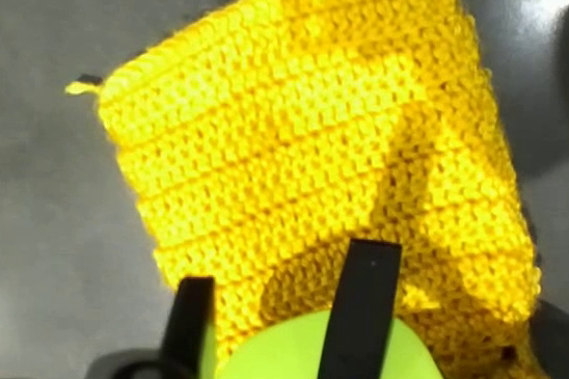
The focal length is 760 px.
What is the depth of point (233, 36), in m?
0.327
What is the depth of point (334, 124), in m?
0.337
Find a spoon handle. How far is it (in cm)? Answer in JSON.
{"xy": [359, 344], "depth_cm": 24.8}
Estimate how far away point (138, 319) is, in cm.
38.8
